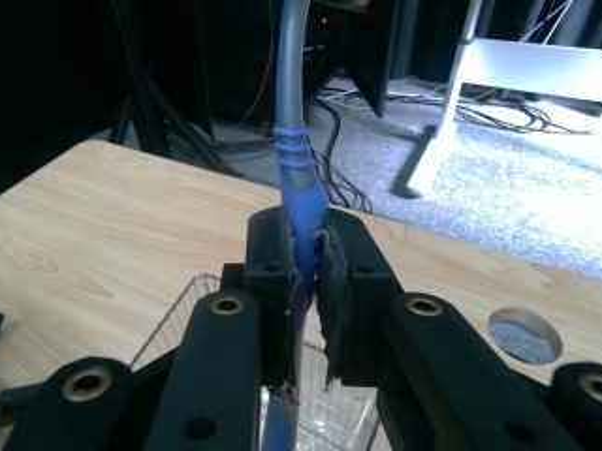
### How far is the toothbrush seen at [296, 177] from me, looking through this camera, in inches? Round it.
4 in

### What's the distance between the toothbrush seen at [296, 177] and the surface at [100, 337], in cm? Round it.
29 cm

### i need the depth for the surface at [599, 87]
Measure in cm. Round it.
136 cm

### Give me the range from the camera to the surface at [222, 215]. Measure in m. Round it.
0.43 m

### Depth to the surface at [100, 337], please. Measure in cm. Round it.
32 cm

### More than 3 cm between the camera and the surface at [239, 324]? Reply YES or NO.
YES

